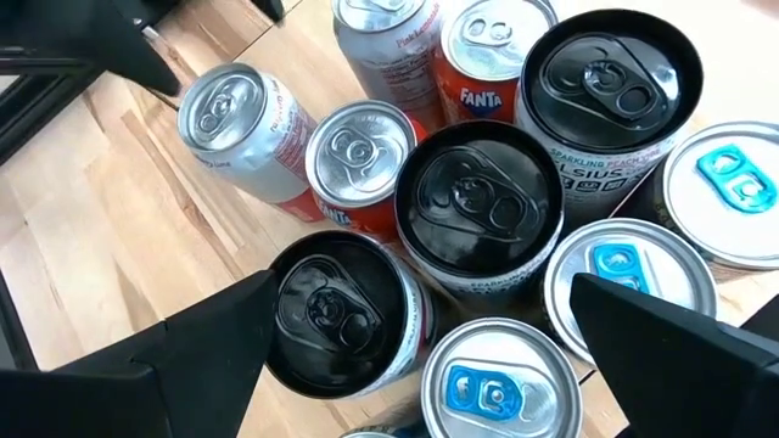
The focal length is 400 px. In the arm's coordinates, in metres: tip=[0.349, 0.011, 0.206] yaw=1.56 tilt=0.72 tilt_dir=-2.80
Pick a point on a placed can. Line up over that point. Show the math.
Placed can: pixel (231, 122)
Spot straight below the gripper: (448, 294)
Offset right in the image: about -0.116 m
Offset up in the image: about 0.097 m
Image right, in the arm's axes = (cos(yaw), sin(yaw)) = (cos(1.56), sin(1.56)) = (0.011, 1.000)
Image up, in the arm's axes = (-sin(yaw), cos(yaw)) = (-1.000, 0.011)
Move = offset right * image right + offset up * image up = -0.116 * (0.011, 1.000) + 0.097 * (-1.000, 0.011) = (-0.098, -0.115) m
Goal = tip + move = (0.349, 0.011) + (-0.098, -0.115) = (0.251, -0.104) m
Distance to move = sqrt((-0.098)^2 + (-0.115)^2) = 0.151 m
Lined up before moving (within 0.02 m)? 0.151 >= 0.02, so no
